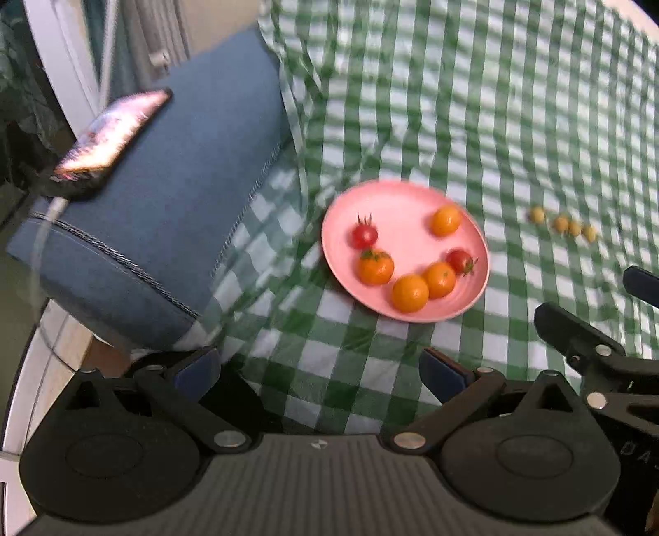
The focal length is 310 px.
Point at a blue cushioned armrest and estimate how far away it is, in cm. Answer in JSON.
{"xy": [168, 209], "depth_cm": 21.9}
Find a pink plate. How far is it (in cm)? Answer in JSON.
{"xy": [401, 209], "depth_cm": 38.1}
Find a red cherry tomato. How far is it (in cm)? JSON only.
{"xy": [365, 235], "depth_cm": 33.1}
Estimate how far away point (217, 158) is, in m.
0.269
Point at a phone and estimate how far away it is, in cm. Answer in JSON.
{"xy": [81, 174], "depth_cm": 18.1}
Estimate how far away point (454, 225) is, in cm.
34.5
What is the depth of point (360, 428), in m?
0.256
